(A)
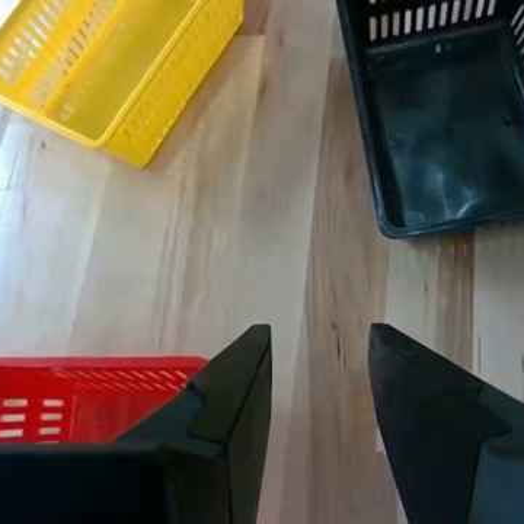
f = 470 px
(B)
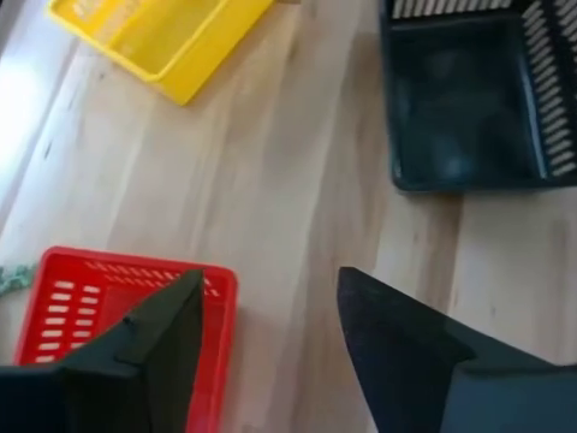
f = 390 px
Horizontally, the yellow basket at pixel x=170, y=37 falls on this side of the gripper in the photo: left
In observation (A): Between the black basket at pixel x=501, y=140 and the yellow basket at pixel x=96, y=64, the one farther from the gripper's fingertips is the yellow basket.
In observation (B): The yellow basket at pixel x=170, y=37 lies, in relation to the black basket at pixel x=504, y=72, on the left side of it in the image.
